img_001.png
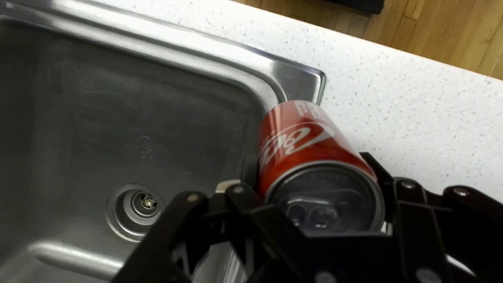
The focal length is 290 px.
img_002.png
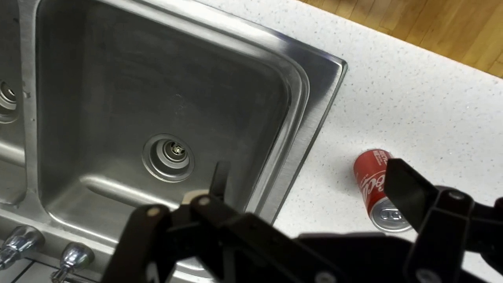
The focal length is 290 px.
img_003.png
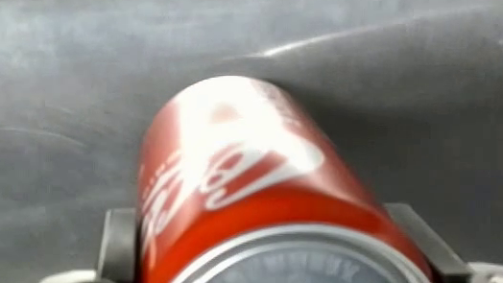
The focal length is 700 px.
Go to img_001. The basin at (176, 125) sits 46 centimeters from the camera.
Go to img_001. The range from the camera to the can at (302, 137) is 15 centimeters.
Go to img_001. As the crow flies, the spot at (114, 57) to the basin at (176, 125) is 14 centimeters.
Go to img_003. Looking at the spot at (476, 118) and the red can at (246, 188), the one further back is the spot at (476, 118).
